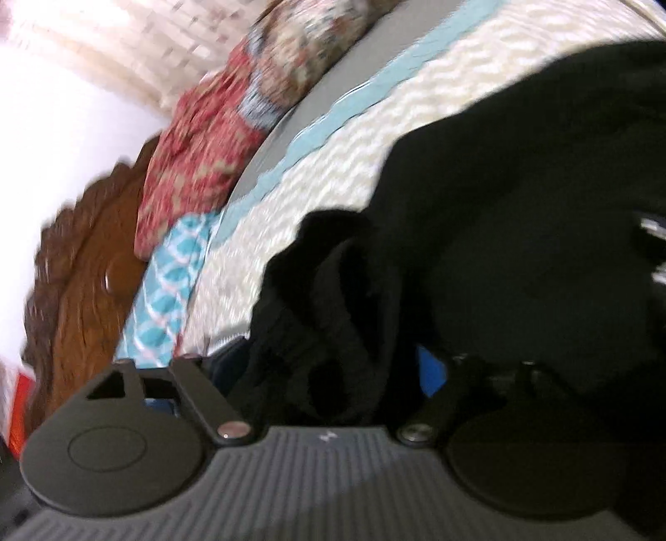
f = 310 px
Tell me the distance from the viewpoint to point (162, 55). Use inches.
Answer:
40.5 inches
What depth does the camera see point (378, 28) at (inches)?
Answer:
17.1 inches
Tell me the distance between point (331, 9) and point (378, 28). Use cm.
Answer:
9.7 centimeters
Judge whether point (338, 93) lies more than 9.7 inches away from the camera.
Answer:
Yep
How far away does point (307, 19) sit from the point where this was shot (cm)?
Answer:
46.2 centimeters
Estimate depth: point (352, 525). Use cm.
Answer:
3.4 centimeters
